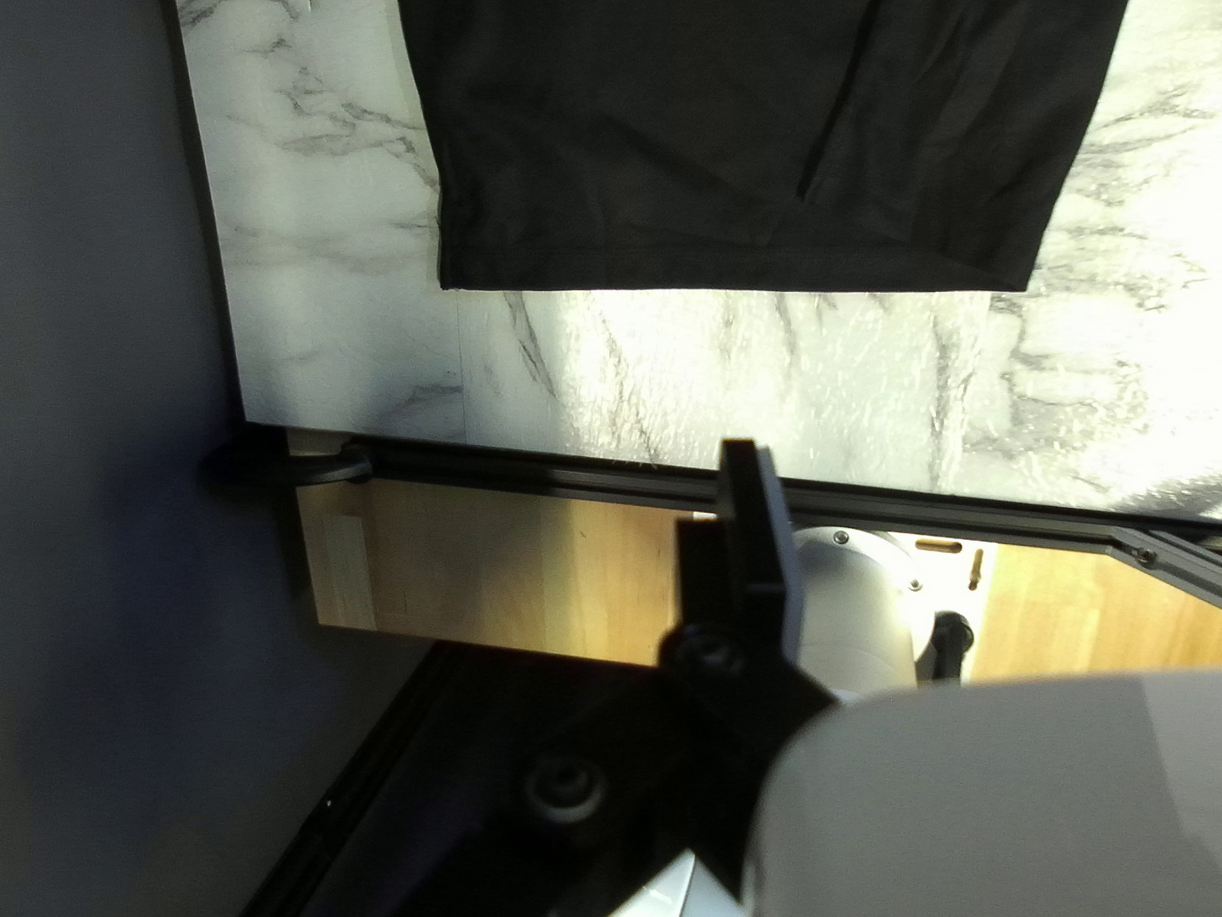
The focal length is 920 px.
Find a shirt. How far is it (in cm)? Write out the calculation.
Pixel: (742, 152)
Edges: (432, 146), (1079, 146)
Span in the image = 1079 - 432 = 647 px
Physical span ≈ 34.1 cm
Distance from the camera = focal length * physical span / span in the image = 920 * 34.1 / 647 = 48.5 cm
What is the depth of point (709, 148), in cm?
49.3
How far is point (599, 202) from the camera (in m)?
0.517
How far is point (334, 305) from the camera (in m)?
0.579
